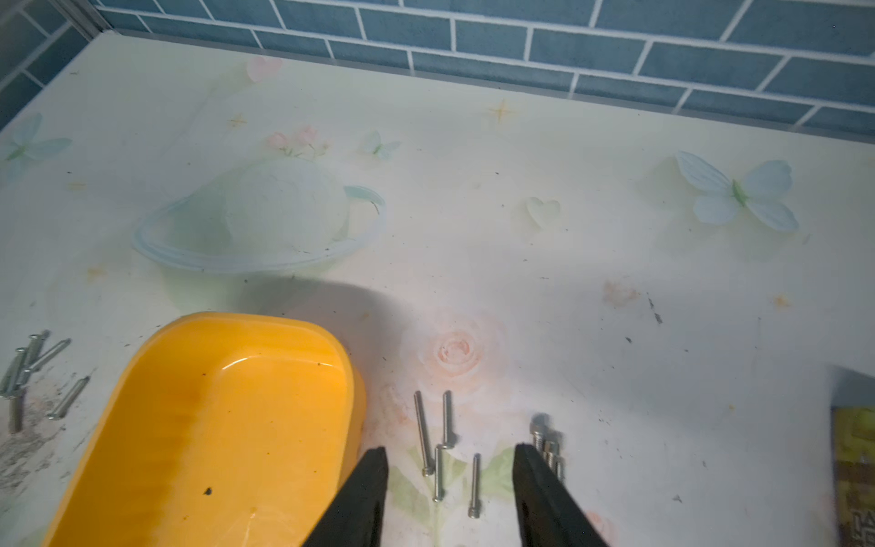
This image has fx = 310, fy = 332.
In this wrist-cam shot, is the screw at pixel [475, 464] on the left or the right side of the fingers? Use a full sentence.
To center on the screw at pixel [475, 464], the arm must translate right.
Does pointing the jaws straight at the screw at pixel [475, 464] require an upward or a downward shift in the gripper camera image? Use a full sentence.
For pointing at the screw at pixel [475, 464], the required shift in the wrist image is down.
